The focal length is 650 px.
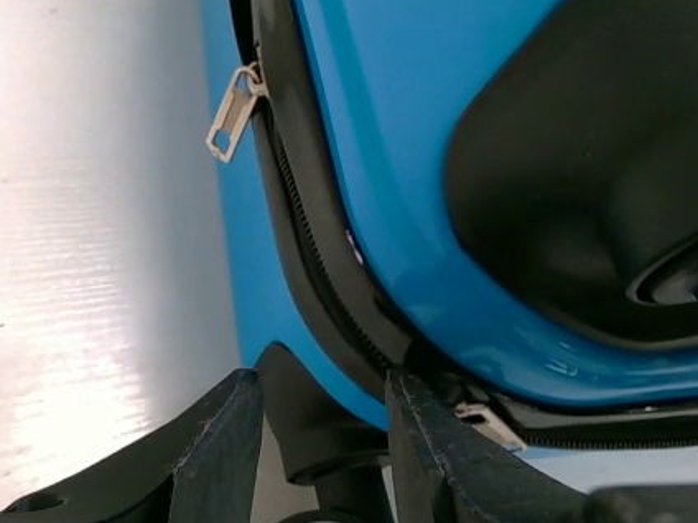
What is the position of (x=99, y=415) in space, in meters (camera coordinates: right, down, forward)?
(-0.092, 0.057, 0.233)

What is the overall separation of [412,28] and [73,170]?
197mm

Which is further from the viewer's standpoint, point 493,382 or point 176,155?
point 176,155

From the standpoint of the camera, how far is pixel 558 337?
0.135 m

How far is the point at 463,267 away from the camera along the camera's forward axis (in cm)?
13.3

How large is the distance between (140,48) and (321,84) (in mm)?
207

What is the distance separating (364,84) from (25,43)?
228 millimetres

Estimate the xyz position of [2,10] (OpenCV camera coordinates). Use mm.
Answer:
(-162, -117, 307)

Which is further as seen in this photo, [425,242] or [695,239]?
[425,242]

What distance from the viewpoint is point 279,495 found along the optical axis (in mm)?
243

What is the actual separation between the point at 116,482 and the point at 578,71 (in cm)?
9.2

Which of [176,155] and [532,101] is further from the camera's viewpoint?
[176,155]

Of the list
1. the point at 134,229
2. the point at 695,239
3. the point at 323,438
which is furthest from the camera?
the point at 134,229

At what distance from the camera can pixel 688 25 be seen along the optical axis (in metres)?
0.095

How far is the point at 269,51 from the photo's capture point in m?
0.178

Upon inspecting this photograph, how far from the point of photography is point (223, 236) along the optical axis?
294 mm

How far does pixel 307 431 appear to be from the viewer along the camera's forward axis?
21.7 centimetres

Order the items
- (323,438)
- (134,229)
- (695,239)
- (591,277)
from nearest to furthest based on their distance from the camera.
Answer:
1. (695,239)
2. (591,277)
3. (323,438)
4. (134,229)

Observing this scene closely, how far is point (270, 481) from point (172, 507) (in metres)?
0.180

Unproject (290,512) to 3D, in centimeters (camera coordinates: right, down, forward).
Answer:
(-2.3, 9.7, 24.2)

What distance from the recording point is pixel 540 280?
125 mm

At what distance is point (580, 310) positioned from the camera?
12.7 cm

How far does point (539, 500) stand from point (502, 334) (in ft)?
0.229
